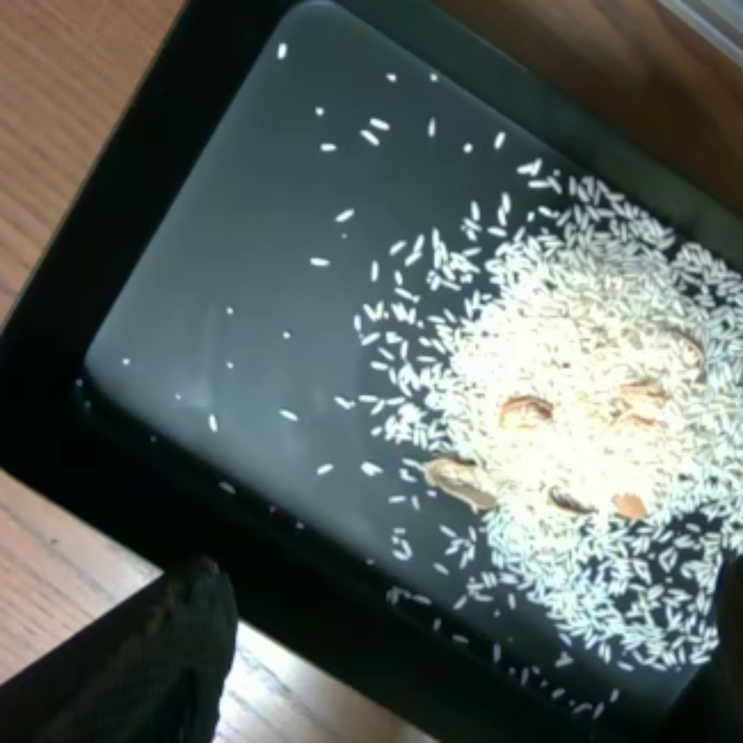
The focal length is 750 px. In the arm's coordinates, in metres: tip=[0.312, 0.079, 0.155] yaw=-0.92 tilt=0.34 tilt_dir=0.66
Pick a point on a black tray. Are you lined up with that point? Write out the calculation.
Black tray: at (113, 453)
Spot straight below the gripper: (467, 375)
Error right in the image ~ -0.124 m
Error up in the image ~ -0.030 m
Image right, in the arm's axes = (cos(yaw), sin(yaw)) = (cos(-0.92), sin(-0.92)) = (0.606, -0.796)
Image up, in the arm's axes = (-sin(yaw), cos(yaw)) = (0.796, 0.606)
Move = error right * image right + error up * image up = -0.124 * (0.606, -0.796) + (-0.030) * (0.796, 0.606) = (-0.099, 0.081) m
Goal = tip + move = (0.312, 0.079) + (-0.099, 0.081) = (0.213, 0.160) m
Length of the move = sqrt((-0.099)**2 + 0.081**2) = 0.128 m
Lined up (within 0.02 m)? 0.128 >= 0.02, so no
